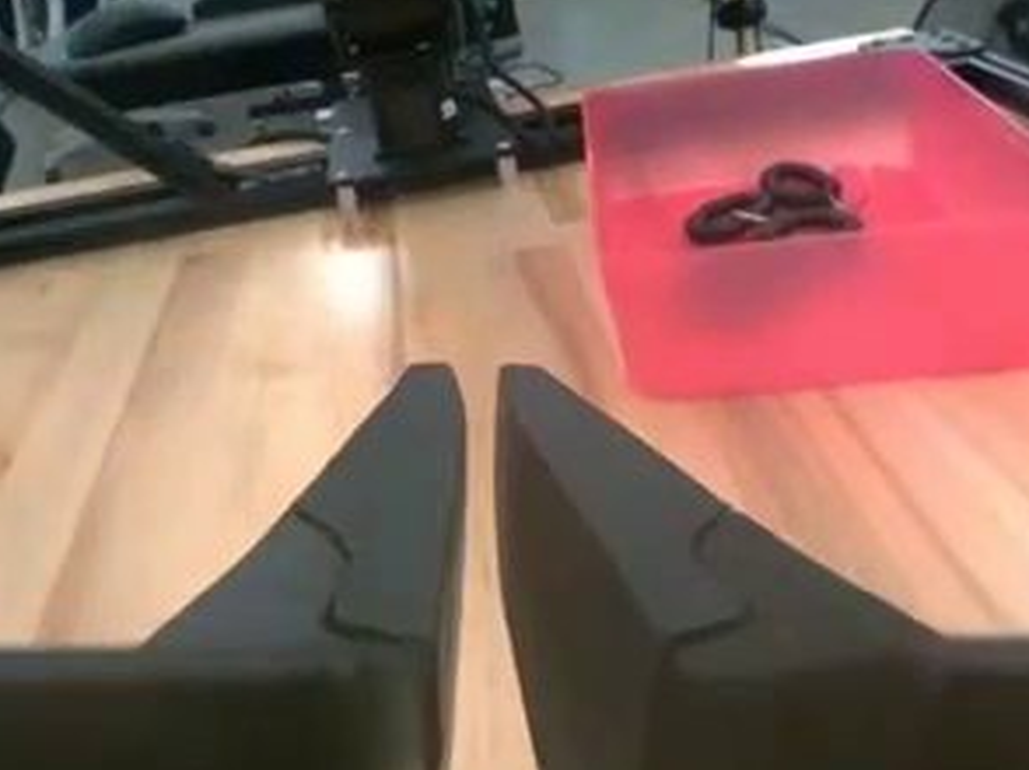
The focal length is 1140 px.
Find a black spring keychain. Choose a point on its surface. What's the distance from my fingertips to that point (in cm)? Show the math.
Where the fingertips would meet: at (479, 414), depth ~ 10.9 cm
Black spring keychain: at (789, 208), depth ~ 61.3 cm
Forward = object depth - fingertip depth = 61.3 - 10.9 = 50.4 cm
Right of the fingertips ~ 21.7 cm
Down from the fingertips ~ -2.6 cm
Straight-line distance = sqrt(forward**2 + right**2 + down**2) = sqrt(50.4**2 + 21.7**2 + (-2.6)**2) = 54.9 cm
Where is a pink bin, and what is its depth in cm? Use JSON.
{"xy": [936, 295], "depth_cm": 42.7}
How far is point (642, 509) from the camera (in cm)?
7.5
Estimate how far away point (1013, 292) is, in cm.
42.3
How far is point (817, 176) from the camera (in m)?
0.632
